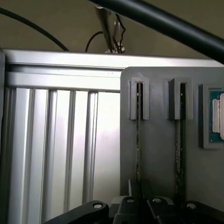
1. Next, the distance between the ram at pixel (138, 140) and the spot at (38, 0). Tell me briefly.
Around 121.8 cm, point to point.
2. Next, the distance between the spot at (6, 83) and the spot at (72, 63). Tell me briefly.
Around 6.8 cm, point to point.
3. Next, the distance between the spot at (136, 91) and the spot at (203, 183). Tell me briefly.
Around 10.8 cm, point to point.
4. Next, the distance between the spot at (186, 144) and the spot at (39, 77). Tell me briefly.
Around 15.5 cm, point to point.
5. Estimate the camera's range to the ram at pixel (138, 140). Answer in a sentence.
That's 17.5 cm.
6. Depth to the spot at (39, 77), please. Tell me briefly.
Roughly 19.7 cm.
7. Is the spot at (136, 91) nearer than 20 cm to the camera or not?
yes
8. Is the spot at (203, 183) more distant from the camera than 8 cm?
yes
